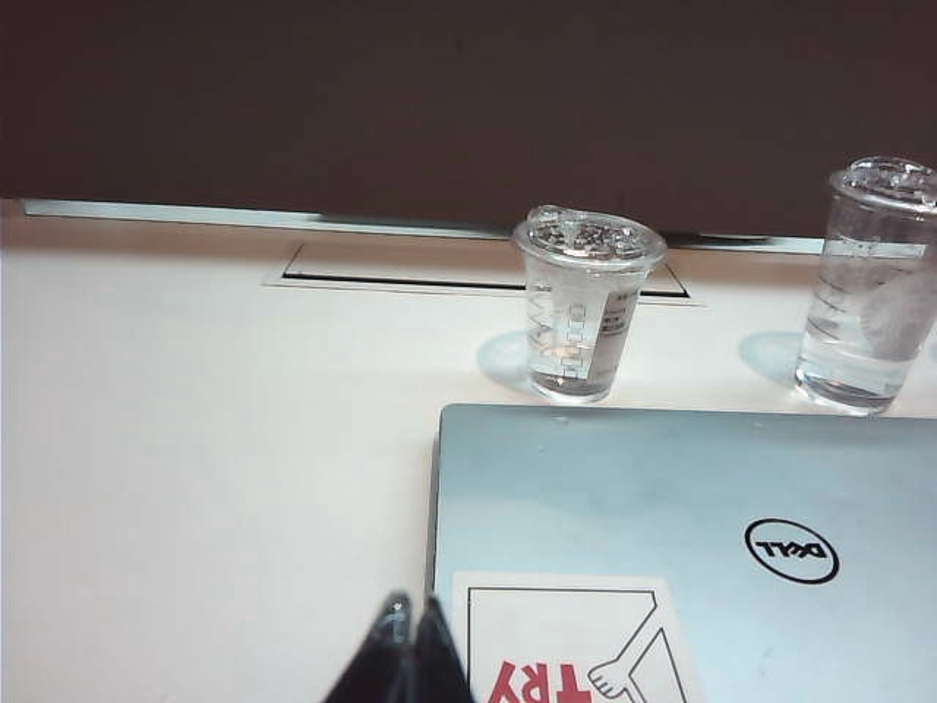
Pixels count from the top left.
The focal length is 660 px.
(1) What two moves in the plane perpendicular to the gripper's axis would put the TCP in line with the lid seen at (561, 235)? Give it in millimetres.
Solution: 56 mm to the right, 57 mm down.
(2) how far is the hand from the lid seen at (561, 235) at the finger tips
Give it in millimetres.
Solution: 343 mm.
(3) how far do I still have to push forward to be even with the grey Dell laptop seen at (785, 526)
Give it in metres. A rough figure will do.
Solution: 0.18 m.
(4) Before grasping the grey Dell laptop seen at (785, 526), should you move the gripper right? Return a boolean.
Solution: True
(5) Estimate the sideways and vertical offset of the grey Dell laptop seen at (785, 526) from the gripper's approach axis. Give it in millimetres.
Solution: 153 mm to the right, 148 mm down.
